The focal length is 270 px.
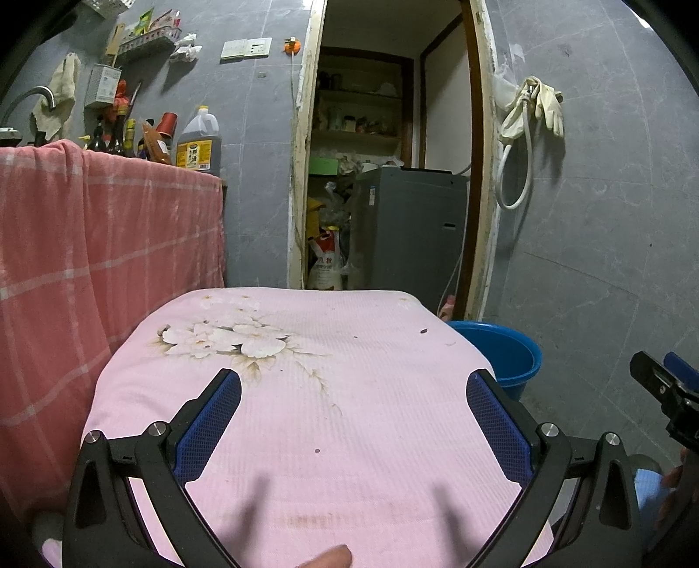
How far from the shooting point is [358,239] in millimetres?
1520

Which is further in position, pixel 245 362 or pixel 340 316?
pixel 340 316

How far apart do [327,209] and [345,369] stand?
1683 millimetres

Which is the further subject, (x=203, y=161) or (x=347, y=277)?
(x=347, y=277)

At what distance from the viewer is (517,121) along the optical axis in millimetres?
658

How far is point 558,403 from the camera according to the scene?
2.094 feet

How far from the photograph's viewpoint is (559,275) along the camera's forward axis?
0.691m

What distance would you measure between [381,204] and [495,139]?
1.955 ft

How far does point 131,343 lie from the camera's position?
25.5cm

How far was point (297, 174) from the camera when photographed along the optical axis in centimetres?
76.7

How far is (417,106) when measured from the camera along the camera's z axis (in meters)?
1.720

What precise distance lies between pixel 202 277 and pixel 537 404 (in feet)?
3.746

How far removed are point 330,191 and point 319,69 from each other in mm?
1168

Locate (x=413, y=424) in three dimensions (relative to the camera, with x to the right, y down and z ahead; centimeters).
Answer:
(5.0, 10.4, 19.1)

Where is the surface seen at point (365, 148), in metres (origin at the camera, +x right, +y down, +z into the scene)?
(0.120, -1.179, 1.943)

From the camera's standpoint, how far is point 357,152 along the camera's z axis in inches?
76.57

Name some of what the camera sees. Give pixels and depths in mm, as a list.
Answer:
- open doorway (389, 175): 1143 mm
- oil jug (199, 142): 594 mm
- blue bucket (503, 354): 542 mm
- pink flowered cloth (350, 393): 220 mm
